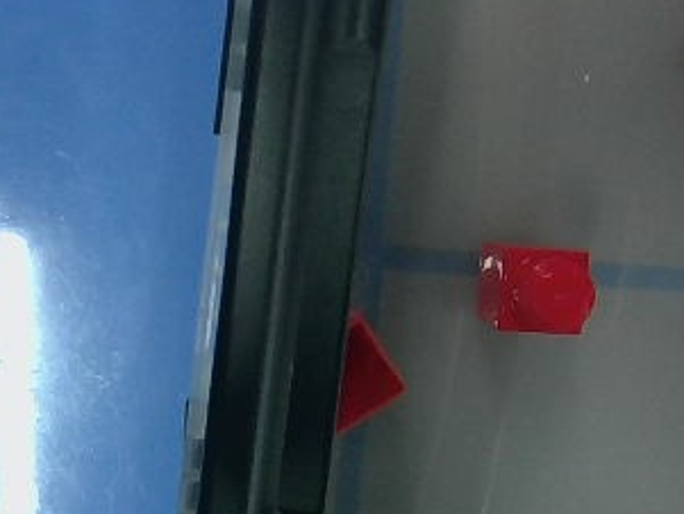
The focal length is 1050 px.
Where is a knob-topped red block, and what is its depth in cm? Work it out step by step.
Location: (535, 287)
Endpoints: (535, 332), (539, 248)
Size in pixels = sqrt((539 - 535)^2 + (332 - 248)^2) = 84 px
Physical size: about 3.2 cm
Depth = focal length * physical size / size in pixels = 1050 * 3.2 / 84 = 40.0 cm
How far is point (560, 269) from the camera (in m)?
0.374
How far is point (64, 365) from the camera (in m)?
0.435
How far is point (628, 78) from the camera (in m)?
0.415
